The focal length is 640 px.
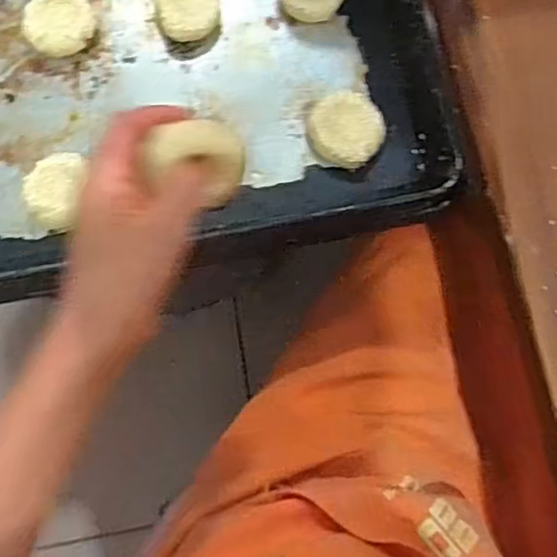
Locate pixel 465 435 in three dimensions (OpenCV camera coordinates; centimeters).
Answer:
(16.0, 12.7, 58.2)

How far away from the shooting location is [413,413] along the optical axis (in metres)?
0.563

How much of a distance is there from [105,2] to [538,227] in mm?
377

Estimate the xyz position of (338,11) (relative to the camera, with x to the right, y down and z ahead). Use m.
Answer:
(0.051, -0.226, 0.509)

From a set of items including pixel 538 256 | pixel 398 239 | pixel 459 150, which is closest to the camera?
pixel 538 256

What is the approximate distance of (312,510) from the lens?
489 millimetres

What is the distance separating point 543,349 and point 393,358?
0.162 meters

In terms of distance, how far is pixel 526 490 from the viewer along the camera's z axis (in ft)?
1.679

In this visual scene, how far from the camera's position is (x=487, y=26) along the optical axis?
431mm

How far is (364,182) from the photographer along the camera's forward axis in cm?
51.2

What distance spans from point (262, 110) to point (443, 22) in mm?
158

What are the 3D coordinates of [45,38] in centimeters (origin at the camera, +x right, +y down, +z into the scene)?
(-17.8, -18.5, 46.9)

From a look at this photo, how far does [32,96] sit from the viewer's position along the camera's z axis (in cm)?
49.0

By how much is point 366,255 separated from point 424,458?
0.170 meters

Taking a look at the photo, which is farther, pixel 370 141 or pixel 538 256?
pixel 370 141

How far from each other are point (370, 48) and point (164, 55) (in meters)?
0.174

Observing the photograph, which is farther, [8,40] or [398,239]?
[398,239]

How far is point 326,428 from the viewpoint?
532 mm

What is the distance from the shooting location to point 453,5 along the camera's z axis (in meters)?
0.438

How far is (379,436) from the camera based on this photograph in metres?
0.540

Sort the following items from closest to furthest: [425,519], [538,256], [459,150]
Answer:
[538,256]
[459,150]
[425,519]

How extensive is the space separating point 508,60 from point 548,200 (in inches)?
4.00
